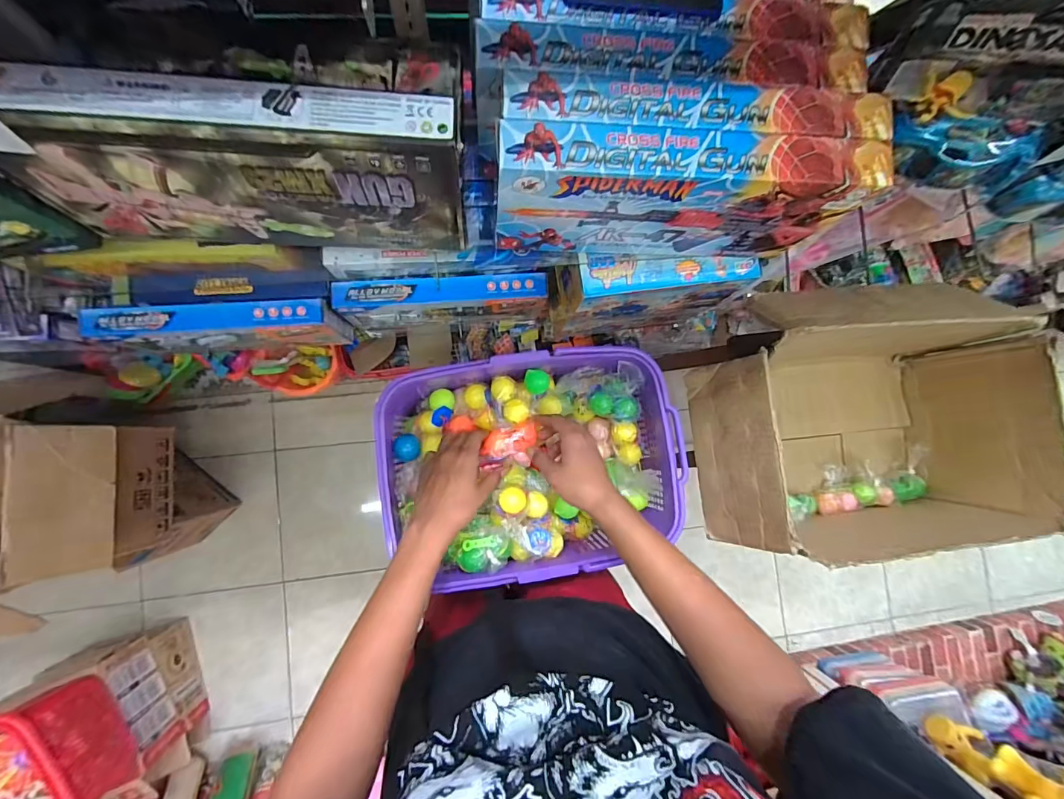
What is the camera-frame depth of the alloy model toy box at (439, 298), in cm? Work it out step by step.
Edges: (332, 308), (547, 297)
Physical span across the line of sight ~ 38.9 cm
Apparent span = sqrt((547 - 332)**2 + (308 - 297)**2) = 215 px
Focal length ~ 450 px
Depth = focal length * physical span / apparent span = 450 * 38.9 / 215 = 81.4 cm
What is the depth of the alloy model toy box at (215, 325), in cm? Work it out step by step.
Edges: (79, 331), (347, 322)
Physical span across the line of sight ~ 45.8 cm
Apparent span = sqrt((347 - 79)**2 + (331 - 322)**2) = 268 px
Depth = focal length * physical span / apparent span = 450 * 45.8 / 268 = 76.9 cm
